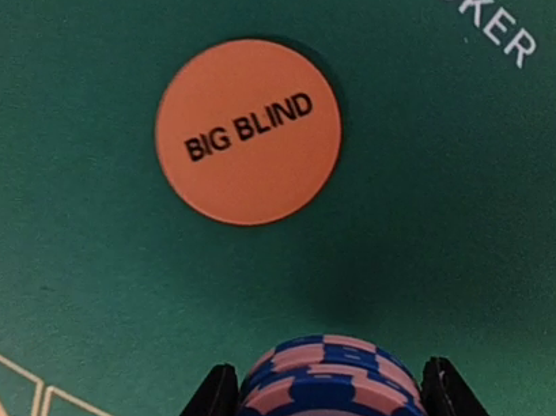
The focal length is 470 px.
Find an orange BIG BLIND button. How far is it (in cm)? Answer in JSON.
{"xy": [249, 123], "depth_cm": 12.1}
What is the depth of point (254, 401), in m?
0.072
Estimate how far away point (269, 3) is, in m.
0.125
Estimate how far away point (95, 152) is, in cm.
12.1
